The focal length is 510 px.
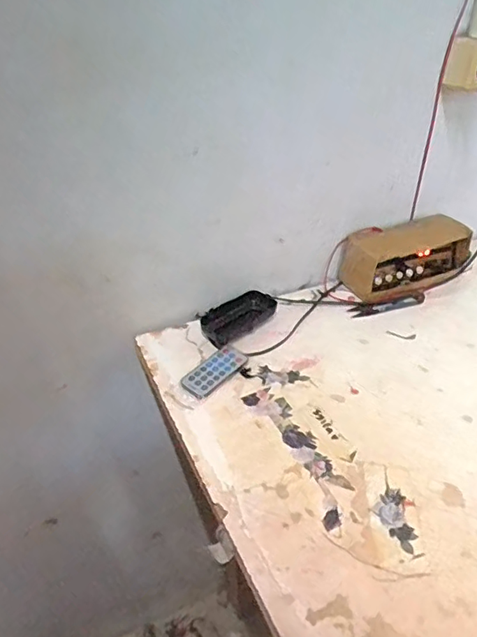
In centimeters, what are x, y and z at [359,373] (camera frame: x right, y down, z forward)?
(14.5, 6.6, 60.8)

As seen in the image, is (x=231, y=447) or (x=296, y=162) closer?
(x=231, y=447)

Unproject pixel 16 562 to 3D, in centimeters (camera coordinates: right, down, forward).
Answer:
(-35.5, 38.9, 81.3)

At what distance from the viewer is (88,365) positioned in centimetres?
67.4

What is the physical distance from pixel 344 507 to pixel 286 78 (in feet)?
1.484

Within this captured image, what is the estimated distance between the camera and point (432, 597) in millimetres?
411

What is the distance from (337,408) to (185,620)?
2.622 feet

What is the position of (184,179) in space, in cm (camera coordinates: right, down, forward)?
(-6.1, -15.7, 57.5)

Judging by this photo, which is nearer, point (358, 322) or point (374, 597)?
point (374, 597)

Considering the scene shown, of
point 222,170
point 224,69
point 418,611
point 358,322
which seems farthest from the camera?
point 358,322

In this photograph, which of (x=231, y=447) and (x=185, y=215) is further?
(x=185, y=215)

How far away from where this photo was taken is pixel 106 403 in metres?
0.717

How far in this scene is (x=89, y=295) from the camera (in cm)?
60.6

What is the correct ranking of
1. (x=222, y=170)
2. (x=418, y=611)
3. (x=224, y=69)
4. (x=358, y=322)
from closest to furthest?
(x=418, y=611)
(x=224, y=69)
(x=222, y=170)
(x=358, y=322)

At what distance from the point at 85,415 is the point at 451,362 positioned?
48.7 cm

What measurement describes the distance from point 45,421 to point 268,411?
0.319 metres

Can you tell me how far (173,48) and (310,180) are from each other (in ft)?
0.784

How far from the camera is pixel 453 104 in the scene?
679 millimetres

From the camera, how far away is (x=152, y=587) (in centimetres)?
101.8

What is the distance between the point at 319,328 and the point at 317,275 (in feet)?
0.338

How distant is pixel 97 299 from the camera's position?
61.6 centimetres

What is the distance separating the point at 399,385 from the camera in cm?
59.2

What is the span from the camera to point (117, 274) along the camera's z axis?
1.981 ft
